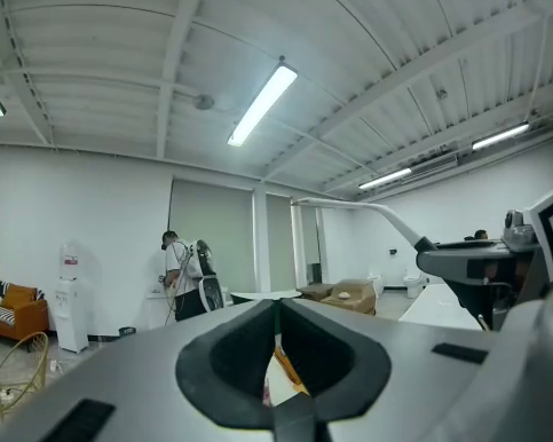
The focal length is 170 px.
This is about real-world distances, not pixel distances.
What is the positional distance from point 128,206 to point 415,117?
4331 mm

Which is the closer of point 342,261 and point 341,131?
point 341,131

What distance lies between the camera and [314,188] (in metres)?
3.993

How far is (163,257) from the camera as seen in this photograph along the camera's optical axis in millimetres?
2251

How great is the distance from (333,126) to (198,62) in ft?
5.445

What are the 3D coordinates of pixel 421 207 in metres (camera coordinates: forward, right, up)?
(3.485, 3.523, 0.273)

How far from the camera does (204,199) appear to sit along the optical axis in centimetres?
284.6

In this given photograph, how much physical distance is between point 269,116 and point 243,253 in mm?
2299

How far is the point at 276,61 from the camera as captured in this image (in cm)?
120.0

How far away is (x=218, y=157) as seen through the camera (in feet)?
8.977

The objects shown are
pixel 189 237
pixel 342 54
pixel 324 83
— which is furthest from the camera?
pixel 189 237

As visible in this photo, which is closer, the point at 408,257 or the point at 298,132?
the point at 298,132

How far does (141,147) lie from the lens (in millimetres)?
2059

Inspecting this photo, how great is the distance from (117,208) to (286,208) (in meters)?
3.177

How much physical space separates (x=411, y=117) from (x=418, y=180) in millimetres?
2113

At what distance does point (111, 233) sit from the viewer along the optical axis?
1846 mm

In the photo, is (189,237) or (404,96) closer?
(404,96)

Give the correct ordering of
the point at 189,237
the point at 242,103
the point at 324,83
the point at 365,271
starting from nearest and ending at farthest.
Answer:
the point at 324,83, the point at 242,103, the point at 189,237, the point at 365,271

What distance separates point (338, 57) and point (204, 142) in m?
2.037

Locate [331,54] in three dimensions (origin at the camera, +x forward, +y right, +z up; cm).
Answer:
(112.2, 50.5, 148.2)

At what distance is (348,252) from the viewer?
469.4 cm

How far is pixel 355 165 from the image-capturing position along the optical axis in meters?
3.236

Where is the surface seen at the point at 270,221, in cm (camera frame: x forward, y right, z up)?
(355.0, -11.7, -1.4)
